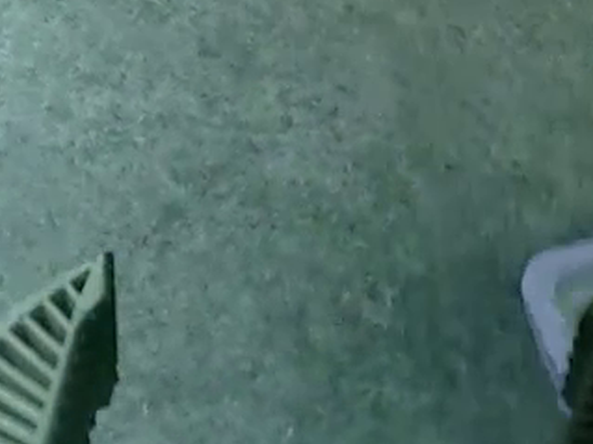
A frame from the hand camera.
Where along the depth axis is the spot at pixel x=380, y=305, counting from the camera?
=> ~13.6 inches
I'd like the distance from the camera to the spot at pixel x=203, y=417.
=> ~12.6 inches
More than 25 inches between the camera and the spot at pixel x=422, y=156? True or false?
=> False
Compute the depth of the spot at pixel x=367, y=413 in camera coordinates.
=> ~13.1 inches
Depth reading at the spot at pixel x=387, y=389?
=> ~13.3 inches
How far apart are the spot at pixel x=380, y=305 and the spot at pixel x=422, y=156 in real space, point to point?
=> ~2.7 inches
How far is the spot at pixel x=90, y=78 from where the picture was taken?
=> ~13.5 inches
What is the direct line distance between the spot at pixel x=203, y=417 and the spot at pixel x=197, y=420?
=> ~0.1 inches
